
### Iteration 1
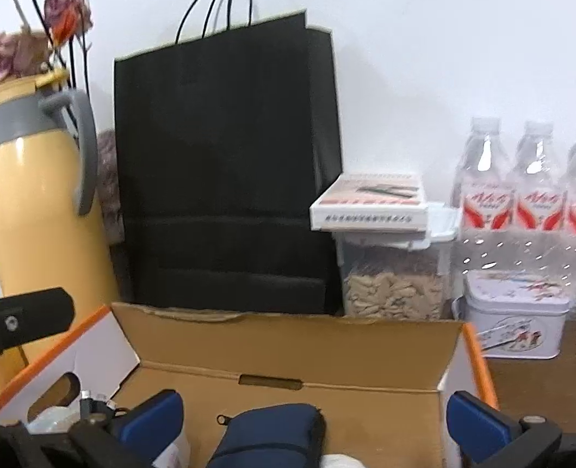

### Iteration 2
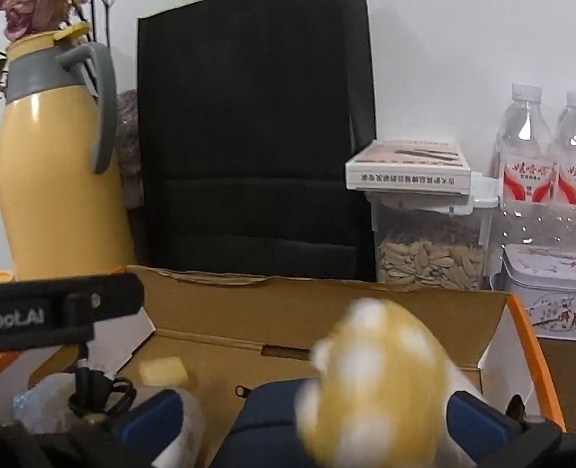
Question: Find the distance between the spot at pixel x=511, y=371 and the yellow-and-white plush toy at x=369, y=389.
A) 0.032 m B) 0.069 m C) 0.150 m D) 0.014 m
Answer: C) 0.150 m

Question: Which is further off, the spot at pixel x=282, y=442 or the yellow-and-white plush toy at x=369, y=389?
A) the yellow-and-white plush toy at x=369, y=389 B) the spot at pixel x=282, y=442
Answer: B) the spot at pixel x=282, y=442

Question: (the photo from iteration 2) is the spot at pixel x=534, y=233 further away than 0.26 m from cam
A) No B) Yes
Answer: B) Yes

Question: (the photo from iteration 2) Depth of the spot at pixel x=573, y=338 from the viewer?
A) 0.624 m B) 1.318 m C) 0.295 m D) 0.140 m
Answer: C) 0.295 m

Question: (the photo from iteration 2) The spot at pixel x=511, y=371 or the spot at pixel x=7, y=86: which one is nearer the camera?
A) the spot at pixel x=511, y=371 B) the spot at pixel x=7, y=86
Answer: A) the spot at pixel x=511, y=371

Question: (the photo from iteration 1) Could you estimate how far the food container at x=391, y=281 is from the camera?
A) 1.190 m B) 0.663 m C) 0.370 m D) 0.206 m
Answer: C) 0.370 m

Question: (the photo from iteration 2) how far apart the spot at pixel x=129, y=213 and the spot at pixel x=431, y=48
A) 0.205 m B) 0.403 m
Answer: B) 0.403 m

